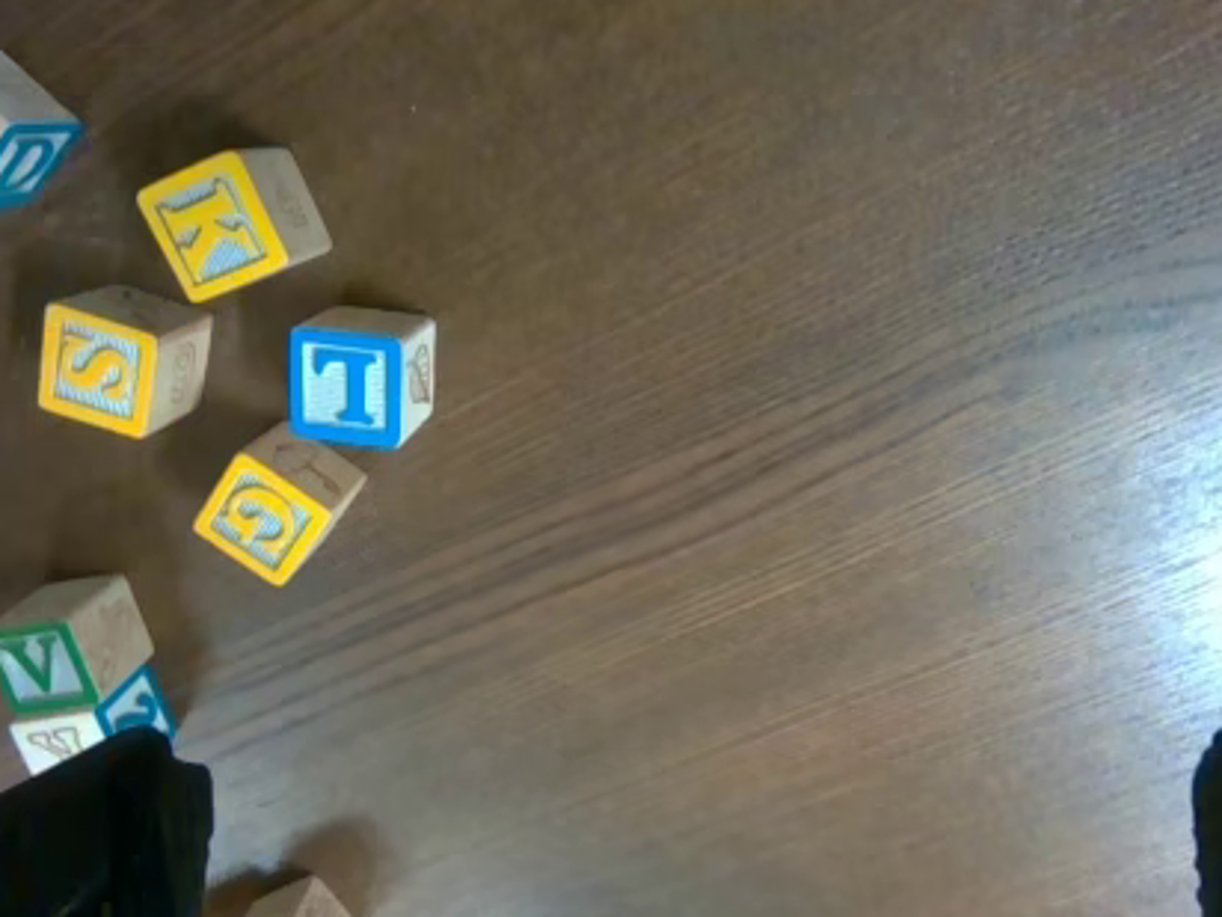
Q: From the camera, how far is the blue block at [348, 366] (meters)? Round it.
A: 0.25 meters
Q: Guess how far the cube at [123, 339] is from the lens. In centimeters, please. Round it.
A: 25 centimeters
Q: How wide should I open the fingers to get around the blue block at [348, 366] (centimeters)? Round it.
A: 3 centimeters
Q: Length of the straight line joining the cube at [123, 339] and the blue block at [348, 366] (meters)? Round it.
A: 0.06 meters
